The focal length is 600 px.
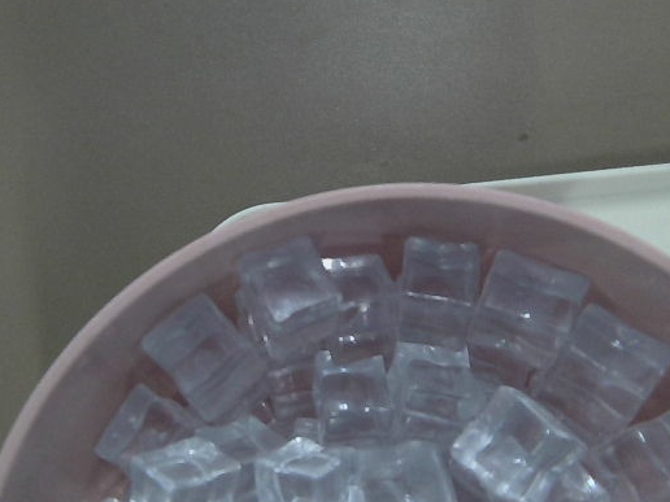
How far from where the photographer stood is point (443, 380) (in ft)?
0.556

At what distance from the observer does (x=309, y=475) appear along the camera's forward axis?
0.534 feet

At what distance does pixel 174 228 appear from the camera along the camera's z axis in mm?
237

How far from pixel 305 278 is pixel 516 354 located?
6.3cm

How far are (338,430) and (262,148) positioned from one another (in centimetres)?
11.8

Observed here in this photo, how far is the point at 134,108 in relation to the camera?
0.240 meters

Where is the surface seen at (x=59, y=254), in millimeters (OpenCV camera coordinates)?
(-110, 2, 236)

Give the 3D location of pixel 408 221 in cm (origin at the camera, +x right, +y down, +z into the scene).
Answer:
(1.9, -0.8, 15.4)

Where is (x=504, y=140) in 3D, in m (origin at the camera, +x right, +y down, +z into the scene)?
(0.066, -0.043, 0.239)

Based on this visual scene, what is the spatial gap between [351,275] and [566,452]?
0.234 feet

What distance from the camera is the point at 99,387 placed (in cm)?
15.1

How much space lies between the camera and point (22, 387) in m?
0.232

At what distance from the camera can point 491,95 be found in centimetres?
24.0

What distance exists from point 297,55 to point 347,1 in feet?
0.096

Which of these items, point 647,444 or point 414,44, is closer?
point 647,444

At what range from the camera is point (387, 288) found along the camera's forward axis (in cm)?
16.9

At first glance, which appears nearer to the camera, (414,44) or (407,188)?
(407,188)

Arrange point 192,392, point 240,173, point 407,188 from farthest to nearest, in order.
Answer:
point 240,173 > point 192,392 > point 407,188

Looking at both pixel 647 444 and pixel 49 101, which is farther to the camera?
pixel 49 101

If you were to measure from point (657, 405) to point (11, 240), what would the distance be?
0.234 metres

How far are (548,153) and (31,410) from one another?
0.199m

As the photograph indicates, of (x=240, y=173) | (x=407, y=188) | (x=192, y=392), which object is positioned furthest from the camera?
(x=240, y=173)

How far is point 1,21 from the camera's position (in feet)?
0.795
